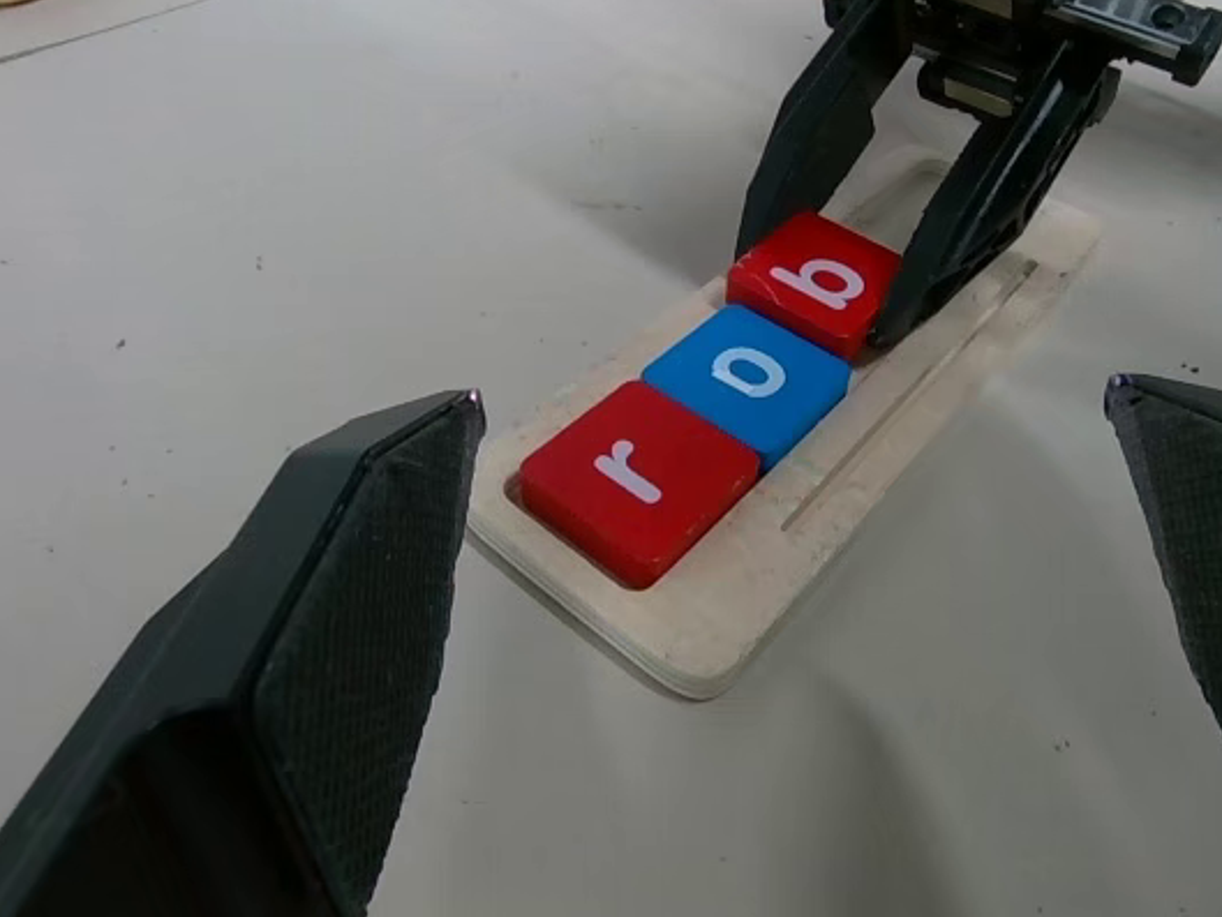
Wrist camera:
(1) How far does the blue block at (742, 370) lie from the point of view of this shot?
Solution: 6.9 inches from the camera.
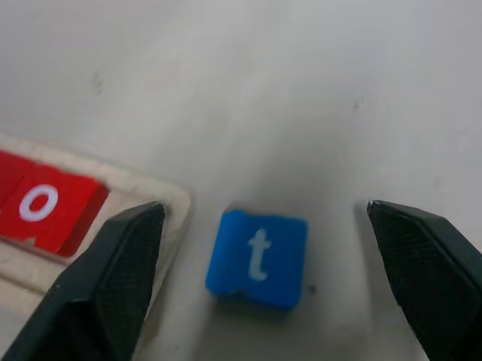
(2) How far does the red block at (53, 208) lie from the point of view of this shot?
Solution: 4.3 inches from the camera.
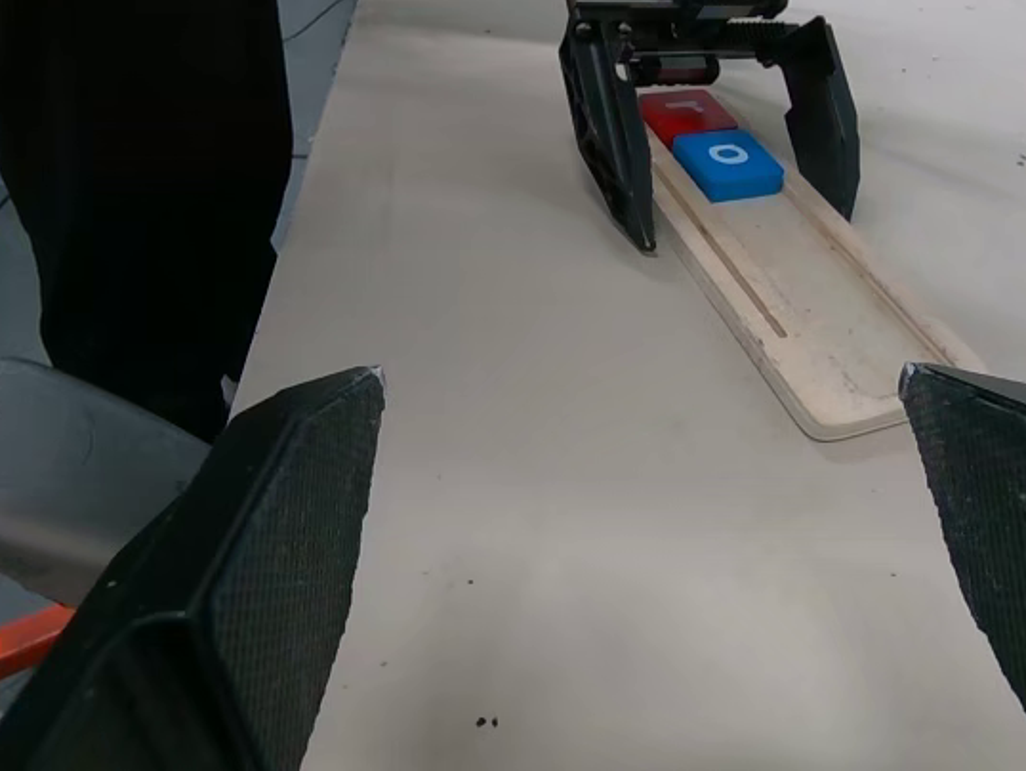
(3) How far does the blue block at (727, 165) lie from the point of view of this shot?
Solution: 10.2 inches from the camera.
